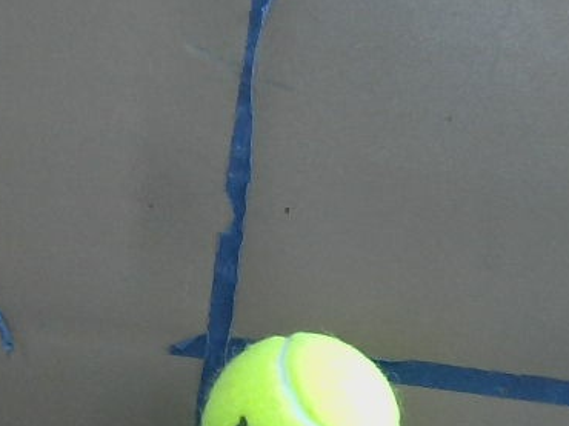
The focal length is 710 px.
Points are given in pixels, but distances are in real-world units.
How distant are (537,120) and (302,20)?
0.338 ft

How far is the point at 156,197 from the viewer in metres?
0.295

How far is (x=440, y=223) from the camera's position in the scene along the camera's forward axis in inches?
10.96

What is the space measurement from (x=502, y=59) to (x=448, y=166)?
0.159ft

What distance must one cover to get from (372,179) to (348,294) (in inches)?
1.86

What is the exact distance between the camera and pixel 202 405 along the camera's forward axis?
0.283 meters

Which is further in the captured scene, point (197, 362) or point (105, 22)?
point (105, 22)

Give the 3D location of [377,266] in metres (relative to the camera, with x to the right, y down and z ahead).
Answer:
(0.037, 0.021, 0.280)

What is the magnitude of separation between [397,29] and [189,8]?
0.280ft

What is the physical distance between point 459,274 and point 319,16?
119 mm

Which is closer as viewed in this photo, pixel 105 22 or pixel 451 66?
pixel 451 66

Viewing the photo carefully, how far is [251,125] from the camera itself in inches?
11.53

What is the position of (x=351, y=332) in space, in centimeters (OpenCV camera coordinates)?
(2.6, 4.8, 27.8)

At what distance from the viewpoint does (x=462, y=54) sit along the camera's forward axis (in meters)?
0.284

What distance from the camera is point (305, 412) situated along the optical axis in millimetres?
215

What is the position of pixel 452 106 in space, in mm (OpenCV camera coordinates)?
(67, -43, 283)

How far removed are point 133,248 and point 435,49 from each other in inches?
5.75

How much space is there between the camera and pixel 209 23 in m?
0.299

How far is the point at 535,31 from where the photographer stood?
0.924 feet

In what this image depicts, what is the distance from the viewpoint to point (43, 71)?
1.006 feet
